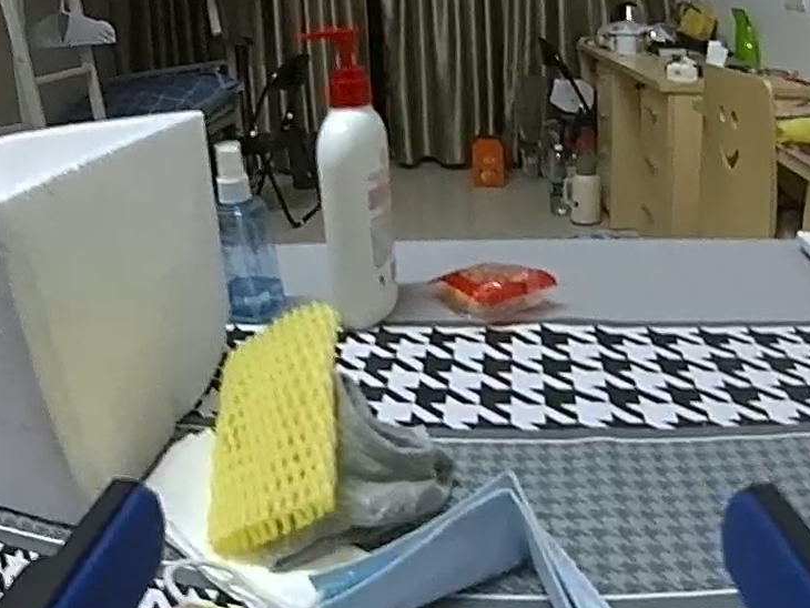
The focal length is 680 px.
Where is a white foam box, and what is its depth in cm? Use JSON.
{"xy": [40, 292], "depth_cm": 24.0}
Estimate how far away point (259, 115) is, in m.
3.829
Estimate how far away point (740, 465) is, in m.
0.304
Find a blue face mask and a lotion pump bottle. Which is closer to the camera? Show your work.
Blue face mask: at (496, 564), depth ≈ 24.7 cm
Lotion pump bottle: at (357, 192), depth ≈ 42.6 cm
Comparison: 24.7 < 42.6
Closer to the camera: blue face mask
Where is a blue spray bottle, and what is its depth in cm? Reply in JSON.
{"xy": [246, 253], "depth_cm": 46.9}
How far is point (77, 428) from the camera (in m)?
0.264
